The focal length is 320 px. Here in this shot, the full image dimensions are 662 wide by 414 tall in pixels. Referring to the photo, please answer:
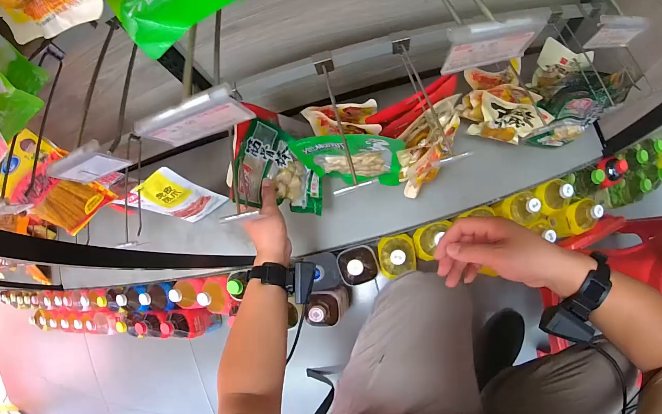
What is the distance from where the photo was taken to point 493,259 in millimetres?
312

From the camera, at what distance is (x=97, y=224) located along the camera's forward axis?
27.16 inches

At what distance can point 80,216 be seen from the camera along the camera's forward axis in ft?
1.528

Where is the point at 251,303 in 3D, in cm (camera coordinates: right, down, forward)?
(-11.7, 14.7, 45.4)

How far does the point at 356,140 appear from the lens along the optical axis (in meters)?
0.497

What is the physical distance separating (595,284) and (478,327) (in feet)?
1.710

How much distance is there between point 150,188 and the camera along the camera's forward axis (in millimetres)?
544

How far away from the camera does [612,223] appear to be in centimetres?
57.4

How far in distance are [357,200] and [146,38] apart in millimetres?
585

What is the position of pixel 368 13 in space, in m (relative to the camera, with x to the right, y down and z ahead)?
(0.056, -0.292, 0.421)

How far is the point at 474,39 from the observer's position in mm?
135

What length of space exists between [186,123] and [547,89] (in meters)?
0.647

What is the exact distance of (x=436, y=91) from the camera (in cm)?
45.9

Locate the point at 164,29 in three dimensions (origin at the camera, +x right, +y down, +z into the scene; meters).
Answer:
(-0.117, -0.115, 0.173)

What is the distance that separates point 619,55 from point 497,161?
15.48 inches

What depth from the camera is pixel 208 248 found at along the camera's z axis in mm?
783
